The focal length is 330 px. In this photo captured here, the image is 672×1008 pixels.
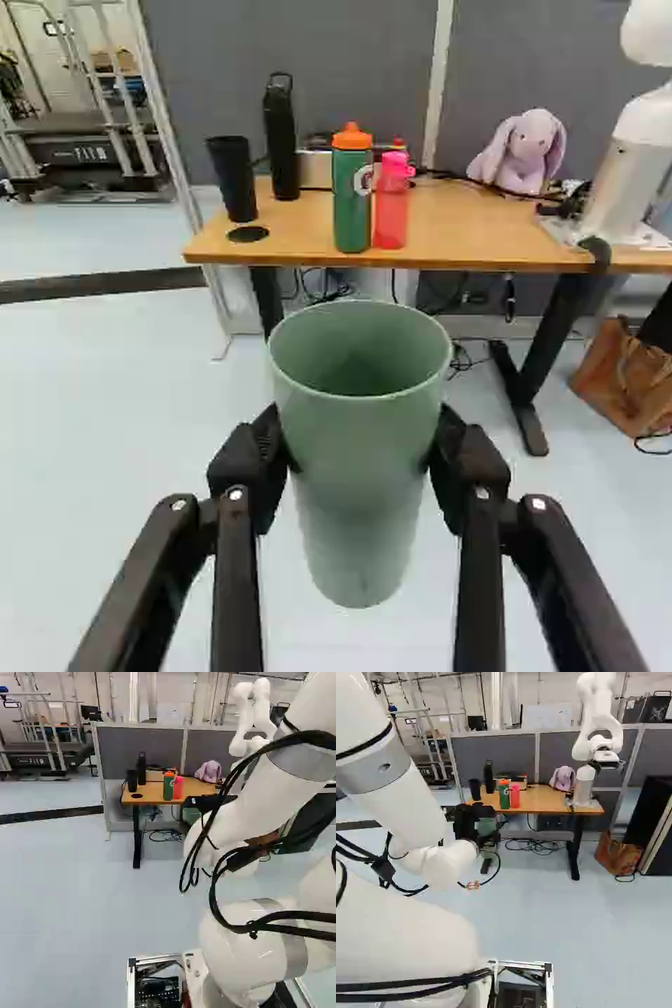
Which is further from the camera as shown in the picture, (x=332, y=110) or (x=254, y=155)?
(x=254, y=155)

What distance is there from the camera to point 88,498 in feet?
3.492

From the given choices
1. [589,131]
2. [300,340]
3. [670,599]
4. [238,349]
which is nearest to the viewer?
[300,340]

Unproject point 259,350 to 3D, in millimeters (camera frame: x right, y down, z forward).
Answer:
(-343, 68, 1544)

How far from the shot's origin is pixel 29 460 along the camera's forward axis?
1182 mm

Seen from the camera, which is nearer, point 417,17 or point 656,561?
point 656,561

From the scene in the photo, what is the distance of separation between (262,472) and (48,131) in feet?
13.076

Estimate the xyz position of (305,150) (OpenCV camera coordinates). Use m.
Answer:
(-0.083, -0.525, 0.974)

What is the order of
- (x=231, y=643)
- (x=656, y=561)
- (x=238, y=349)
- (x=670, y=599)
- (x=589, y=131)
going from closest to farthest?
(x=231, y=643) → (x=670, y=599) → (x=656, y=561) → (x=589, y=131) → (x=238, y=349)

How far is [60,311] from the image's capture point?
1876 millimetres

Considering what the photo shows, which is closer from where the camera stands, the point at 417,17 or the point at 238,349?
the point at 417,17

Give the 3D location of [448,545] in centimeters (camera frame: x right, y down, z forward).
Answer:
(30.7, 57.2, 86.5)

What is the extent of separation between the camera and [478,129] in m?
1.053

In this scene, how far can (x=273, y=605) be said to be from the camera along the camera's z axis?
810 mm

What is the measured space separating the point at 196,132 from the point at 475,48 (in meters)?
0.882

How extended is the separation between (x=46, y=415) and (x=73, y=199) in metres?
2.849

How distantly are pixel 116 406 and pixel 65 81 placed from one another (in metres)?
6.217

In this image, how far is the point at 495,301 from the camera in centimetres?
138.7

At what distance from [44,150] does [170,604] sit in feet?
13.480

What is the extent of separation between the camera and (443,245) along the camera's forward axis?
0.704 m

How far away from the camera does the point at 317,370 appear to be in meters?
0.184

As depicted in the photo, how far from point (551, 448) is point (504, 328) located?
0.582 metres

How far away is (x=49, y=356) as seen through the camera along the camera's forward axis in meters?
1.595
